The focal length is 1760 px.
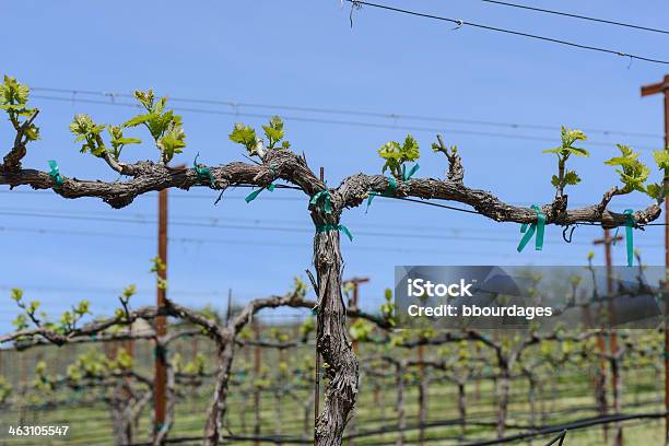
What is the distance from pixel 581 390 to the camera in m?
45.2

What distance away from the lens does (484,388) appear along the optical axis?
4841 cm

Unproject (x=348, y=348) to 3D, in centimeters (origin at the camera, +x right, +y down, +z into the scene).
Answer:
(6, 52, 735)

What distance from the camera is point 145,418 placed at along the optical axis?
4016 centimetres

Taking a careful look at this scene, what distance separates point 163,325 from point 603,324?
346 inches

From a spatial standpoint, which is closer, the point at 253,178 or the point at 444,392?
the point at 253,178

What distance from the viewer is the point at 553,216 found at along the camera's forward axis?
9.33m

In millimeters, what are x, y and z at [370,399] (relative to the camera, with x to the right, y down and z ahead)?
(969, 4813, 48094)

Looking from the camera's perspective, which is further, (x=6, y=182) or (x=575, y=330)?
(x=575, y=330)

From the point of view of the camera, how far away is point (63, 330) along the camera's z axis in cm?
1366

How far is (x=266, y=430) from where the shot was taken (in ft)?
111

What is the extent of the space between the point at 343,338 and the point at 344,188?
0.73 m

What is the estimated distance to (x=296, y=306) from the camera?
13789 mm

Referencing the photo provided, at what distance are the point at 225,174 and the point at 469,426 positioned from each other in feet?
79.7

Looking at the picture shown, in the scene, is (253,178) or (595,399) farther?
(595,399)

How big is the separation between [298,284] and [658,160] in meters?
4.51

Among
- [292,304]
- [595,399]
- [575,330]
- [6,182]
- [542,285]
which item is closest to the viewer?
[6,182]

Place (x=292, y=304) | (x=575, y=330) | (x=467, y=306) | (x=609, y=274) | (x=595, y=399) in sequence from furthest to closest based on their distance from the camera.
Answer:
(x=595, y=399), (x=575, y=330), (x=609, y=274), (x=292, y=304), (x=467, y=306)

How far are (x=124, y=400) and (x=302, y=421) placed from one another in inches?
439

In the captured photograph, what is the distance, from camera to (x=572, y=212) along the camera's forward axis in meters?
9.46

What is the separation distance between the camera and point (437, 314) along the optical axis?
10.1 m

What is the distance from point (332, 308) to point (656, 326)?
36.3 ft

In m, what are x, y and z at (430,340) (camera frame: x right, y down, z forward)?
(1.07, 1.31, 19.69)
